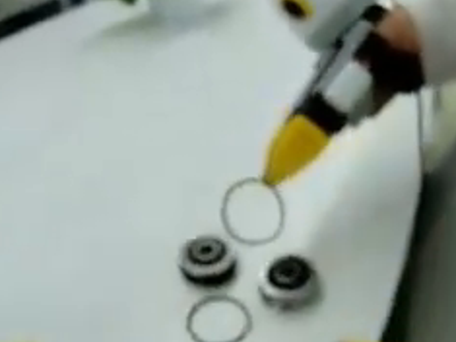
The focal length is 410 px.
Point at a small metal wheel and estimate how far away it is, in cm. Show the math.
Location: (206, 261)
Edge pixels: (179, 261), (235, 261)
Apparent span = 235 - 179 = 56 px
Real span ~ 4.2 cm
Distance = focal length * real span / apparent span = 410 * 4.2 / 56 = 30.8 cm
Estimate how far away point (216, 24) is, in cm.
90.6
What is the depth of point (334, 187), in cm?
37.0
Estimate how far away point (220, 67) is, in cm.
66.7
